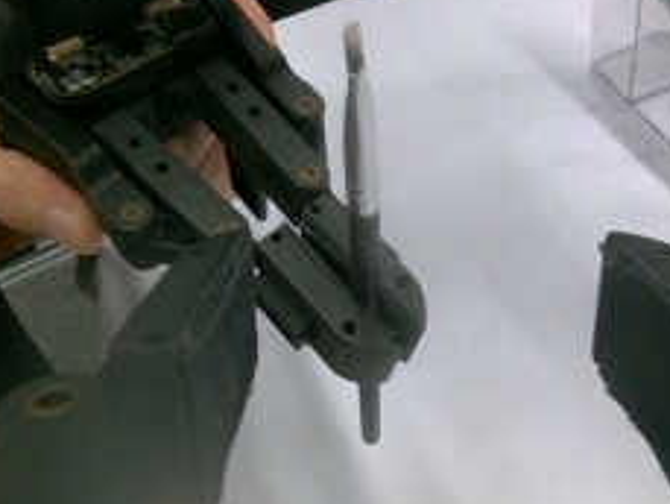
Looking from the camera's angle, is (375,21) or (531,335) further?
(375,21)

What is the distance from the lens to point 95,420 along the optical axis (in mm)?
67

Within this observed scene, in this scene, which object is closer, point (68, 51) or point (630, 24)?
point (68, 51)

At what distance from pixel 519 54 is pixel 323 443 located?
25.7cm

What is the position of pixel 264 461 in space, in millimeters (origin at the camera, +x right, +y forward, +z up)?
(-28, 262, -85)

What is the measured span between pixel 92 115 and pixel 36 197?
0.025 m

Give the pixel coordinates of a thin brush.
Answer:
[364,197]

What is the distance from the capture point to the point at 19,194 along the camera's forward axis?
0.547ft

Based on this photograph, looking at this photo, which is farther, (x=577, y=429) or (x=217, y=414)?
(x=577, y=429)

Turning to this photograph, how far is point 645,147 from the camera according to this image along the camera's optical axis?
1.005 ft

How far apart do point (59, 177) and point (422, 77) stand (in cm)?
27.0

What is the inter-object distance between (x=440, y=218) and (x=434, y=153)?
1.83 inches

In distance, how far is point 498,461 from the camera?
236 mm

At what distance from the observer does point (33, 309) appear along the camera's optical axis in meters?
1.382

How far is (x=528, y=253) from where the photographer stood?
28.8 cm

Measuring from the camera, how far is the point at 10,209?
170 mm

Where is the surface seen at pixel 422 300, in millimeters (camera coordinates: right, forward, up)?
(20, 142, -11)

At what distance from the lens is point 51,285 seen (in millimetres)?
1412
